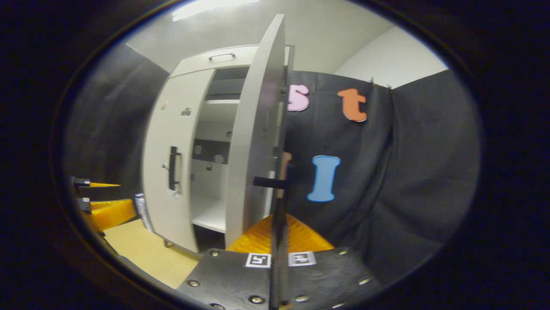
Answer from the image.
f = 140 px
I'm wondering how far the spot at pixel (x=297, y=165) is from the spot at pixel (x=173, y=215). I need it in centimetres.
roughly 63.5 centimetres
I'm wondering how far the spot at pixel (x=200, y=158) is from the spot at pixel (x=385, y=110). I need it in centimetres.
roughly 123.3 centimetres
I'm wondering how far the spot at pixel (x=374, y=93) is from the spot at pixel (x=205, y=166). I need it in centimetres.
roughly 123.9 centimetres
depth from camera for the spot at pixel (x=173, y=215)
I need it in centimetres.
About 32.4 centimetres.
